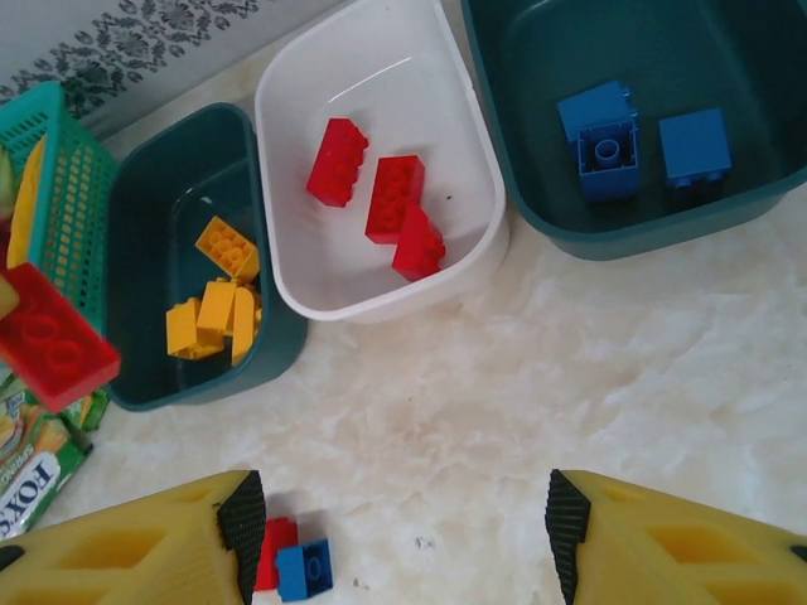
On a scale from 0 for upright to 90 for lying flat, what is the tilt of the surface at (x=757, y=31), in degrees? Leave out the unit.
8
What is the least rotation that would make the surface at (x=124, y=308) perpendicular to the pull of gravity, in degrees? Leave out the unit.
86
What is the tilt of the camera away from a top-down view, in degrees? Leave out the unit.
29
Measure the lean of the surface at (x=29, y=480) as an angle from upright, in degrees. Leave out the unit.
77
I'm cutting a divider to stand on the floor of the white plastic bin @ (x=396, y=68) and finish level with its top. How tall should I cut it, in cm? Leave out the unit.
6
